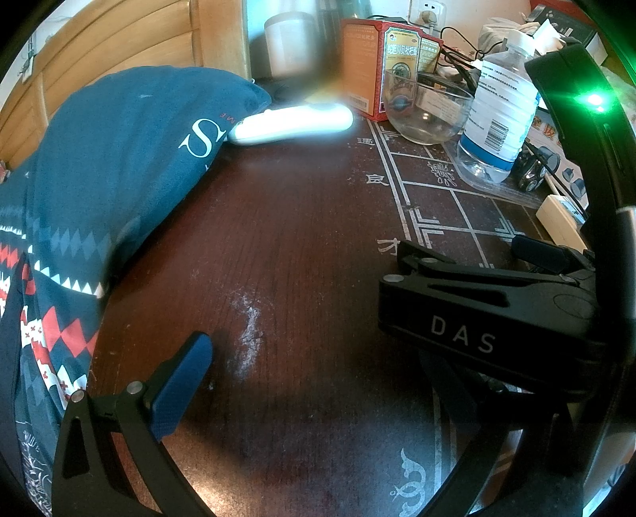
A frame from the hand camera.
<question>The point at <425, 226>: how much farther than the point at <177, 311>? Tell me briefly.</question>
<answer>Looks like 0.039 meters.</answer>
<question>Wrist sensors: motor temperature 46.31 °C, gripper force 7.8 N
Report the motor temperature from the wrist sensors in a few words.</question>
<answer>46.31 °C</answer>
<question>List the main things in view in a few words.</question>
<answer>Table, gripper, bottle, glass bowl, box, patterned fabric, glowing white light</answer>
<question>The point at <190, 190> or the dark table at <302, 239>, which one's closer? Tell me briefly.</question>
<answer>the dark table at <302, 239></answer>
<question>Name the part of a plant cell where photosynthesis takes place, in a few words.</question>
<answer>The chloroplast</answer>
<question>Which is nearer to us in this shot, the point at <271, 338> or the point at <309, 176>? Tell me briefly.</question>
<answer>I'd say the point at <271, 338>.</answer>
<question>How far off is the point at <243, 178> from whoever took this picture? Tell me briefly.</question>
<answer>Roughly 0.180 meters from the viewpoint.</answer>
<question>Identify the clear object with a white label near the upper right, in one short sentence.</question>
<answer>It is a plastic bottle.</answer>
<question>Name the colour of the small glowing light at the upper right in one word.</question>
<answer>Green</answer>
